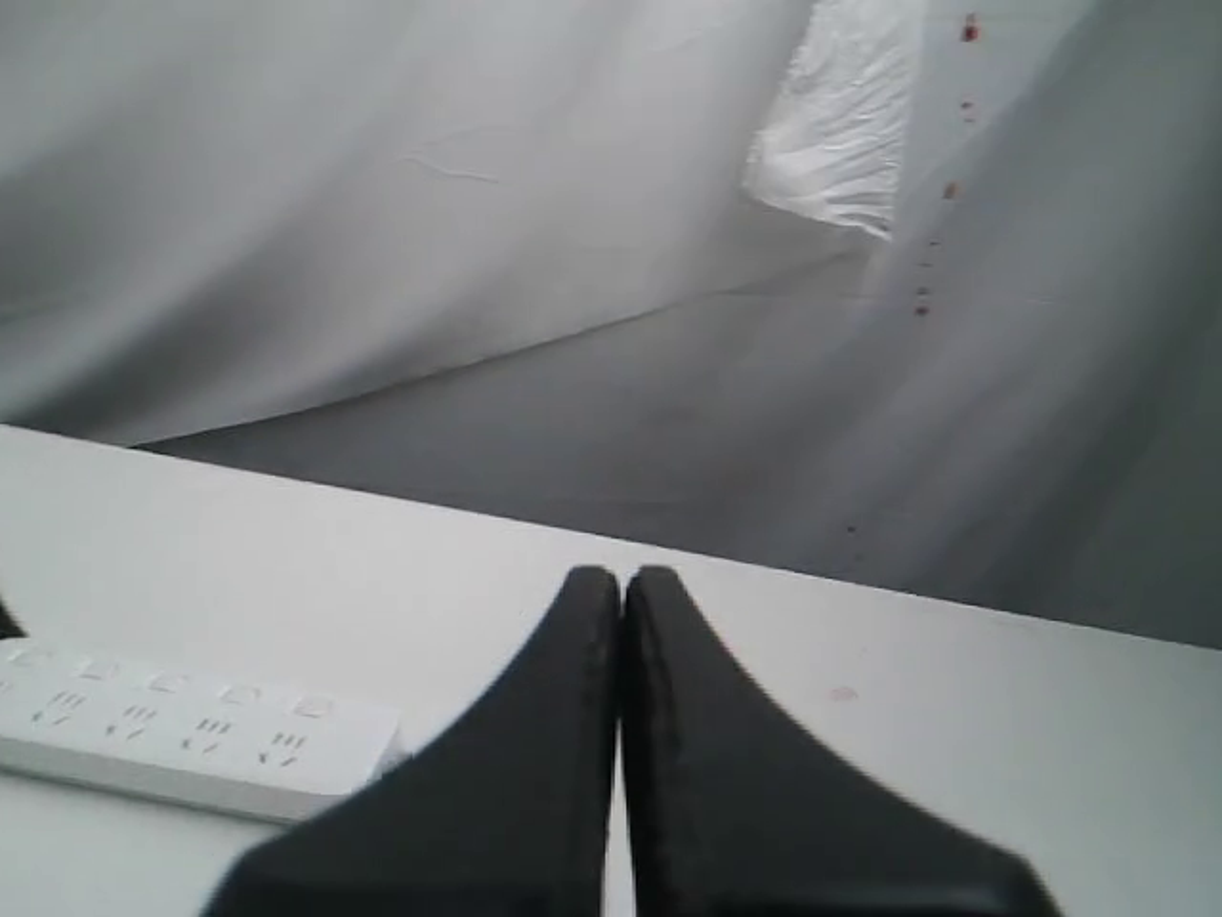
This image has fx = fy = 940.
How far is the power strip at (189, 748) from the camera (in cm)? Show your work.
Real span: about 7.1 cm
Edge pixels: (180, 801), (204, 675)
Apparent span = sqrt((204 - 180)^2 + (801 - 675)^2) = 128 px
Depth = focal length * real span / apparent span = 940 * 7.1 / 128 = 52.1 cm
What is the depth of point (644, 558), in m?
0.713
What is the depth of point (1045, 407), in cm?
87.7
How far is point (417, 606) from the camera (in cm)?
64.2
